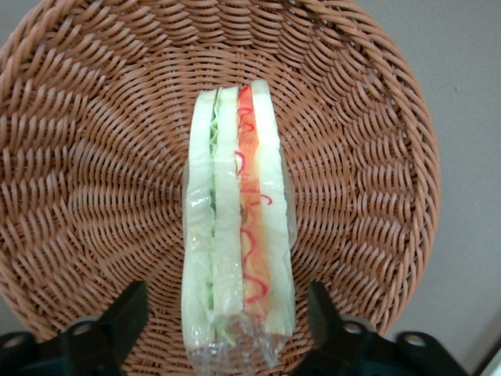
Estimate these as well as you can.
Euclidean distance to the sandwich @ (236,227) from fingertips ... 4.4 centimeters
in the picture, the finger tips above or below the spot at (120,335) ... Above
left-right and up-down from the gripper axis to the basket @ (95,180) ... Left 10.7 centimeters and up 5.0 centimeters
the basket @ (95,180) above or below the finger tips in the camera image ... Above
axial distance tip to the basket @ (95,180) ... 7.5 centimeters
